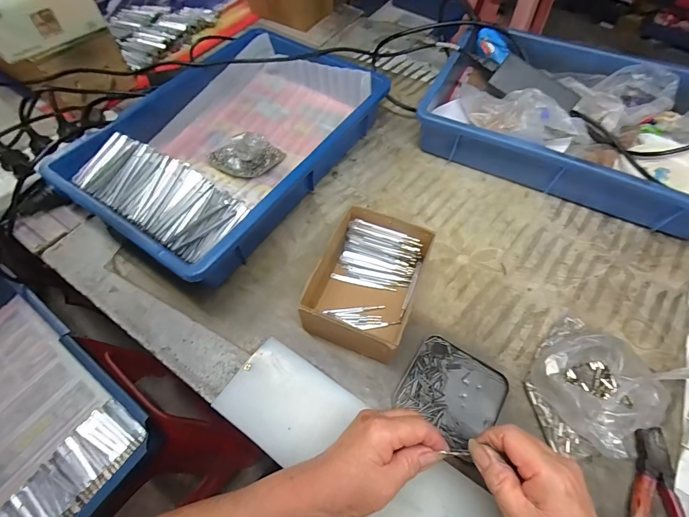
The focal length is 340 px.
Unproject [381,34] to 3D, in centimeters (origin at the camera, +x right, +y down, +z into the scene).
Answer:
(7.9, -47.8, 71.8)

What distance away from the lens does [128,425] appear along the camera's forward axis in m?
0.457

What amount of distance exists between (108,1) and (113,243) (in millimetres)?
646

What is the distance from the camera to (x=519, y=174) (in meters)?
0.498

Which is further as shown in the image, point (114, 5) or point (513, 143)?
point (114, 5)

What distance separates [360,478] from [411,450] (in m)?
0.051

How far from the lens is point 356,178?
1.717ft

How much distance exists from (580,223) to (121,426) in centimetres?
70.2

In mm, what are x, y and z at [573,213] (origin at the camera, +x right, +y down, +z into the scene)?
(338, -67, 496)

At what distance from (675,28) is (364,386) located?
233.5 cm

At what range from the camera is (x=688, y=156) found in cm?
48.6

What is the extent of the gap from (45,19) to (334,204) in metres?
0.467

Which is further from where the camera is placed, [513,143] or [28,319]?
[28,319]

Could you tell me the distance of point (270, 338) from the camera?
393 mm

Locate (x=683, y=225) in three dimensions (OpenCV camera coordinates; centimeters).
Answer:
(44.8, -4.3, 44.6)

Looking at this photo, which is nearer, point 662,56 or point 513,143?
point 513,143

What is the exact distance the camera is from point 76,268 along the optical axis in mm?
429

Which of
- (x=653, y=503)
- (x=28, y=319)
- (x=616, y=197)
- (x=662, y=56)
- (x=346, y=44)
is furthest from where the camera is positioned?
(x=662, y=56)

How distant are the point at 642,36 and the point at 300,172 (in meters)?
2.222

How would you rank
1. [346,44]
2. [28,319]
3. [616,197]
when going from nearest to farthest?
[616,197], [28,319], [346,44]

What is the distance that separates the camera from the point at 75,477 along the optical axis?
425mm

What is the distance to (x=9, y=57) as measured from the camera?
45.8 cm

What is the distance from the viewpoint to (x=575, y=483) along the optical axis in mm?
219
